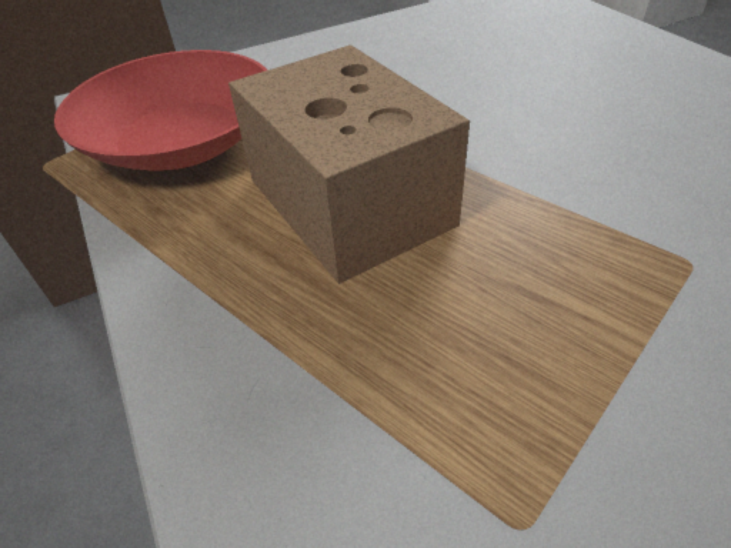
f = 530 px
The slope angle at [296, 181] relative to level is 90 degrees.
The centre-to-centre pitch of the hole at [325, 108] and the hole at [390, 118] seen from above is 4.1 cm.
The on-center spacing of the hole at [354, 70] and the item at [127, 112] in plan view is 15.8 cm.
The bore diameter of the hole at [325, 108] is 2.5 cm.
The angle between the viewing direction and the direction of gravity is 44 degrees.
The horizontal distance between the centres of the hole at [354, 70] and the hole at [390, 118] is 6.7 cm.
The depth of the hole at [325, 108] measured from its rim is 1.1 cm.
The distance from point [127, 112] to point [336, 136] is 25.6 cm.
